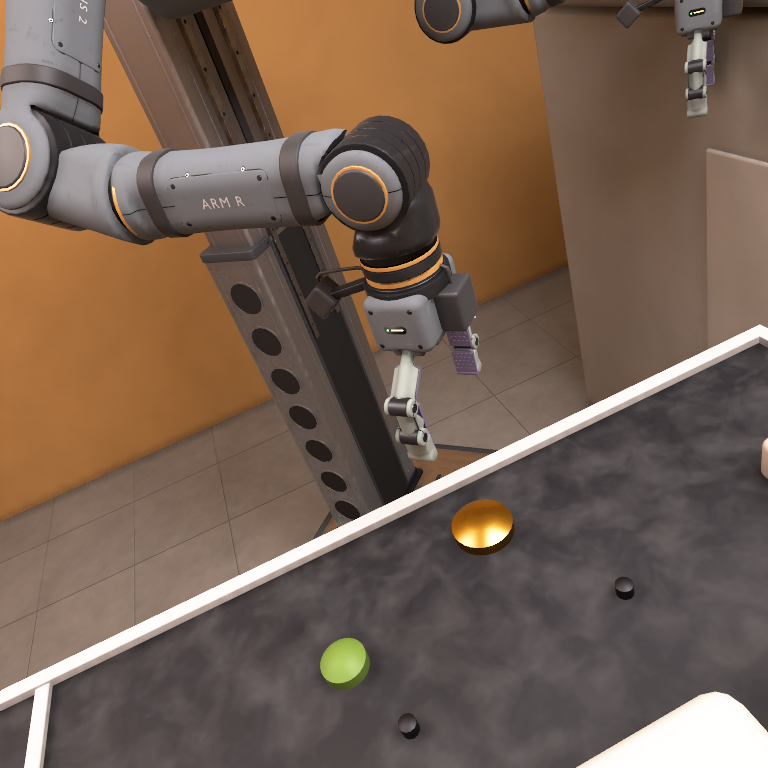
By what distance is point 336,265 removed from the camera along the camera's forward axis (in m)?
1.180

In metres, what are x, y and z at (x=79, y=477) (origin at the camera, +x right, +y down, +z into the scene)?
(-1.085, 0.333, 2.308)

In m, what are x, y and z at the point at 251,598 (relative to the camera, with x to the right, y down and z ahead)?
(-0.143, 0.231, 0.697)

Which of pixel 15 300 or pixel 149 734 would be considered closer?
pixel 149 734

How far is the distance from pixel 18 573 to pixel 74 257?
1.007 metres

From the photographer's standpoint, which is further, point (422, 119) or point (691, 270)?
point (422, 119)

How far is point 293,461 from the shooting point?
2.079 meters

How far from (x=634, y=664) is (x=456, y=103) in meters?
1.938

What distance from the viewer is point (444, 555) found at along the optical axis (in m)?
0.667

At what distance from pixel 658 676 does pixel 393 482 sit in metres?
0.912

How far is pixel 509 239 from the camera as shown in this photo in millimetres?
2402

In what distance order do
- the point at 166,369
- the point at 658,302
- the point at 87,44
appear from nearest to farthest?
1. the point at 87,44
2. the point at 658,302
3. the point at 166,369

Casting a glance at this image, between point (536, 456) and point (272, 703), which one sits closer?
point (272, 703)

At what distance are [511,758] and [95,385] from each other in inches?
78.59

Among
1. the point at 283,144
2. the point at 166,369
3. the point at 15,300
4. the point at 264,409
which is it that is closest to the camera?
the point at 283,144

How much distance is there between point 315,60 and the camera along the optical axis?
1.902 m

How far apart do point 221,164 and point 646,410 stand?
0.535 meters

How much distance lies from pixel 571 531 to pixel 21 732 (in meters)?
0.585

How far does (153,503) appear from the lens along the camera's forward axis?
83.48 inches

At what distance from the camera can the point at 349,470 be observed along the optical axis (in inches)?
49.39

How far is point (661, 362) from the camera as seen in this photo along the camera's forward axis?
1413 mm

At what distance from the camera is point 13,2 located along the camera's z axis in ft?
1.801

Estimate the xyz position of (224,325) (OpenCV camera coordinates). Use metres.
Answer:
(-0.544, -0.199, 2.207)
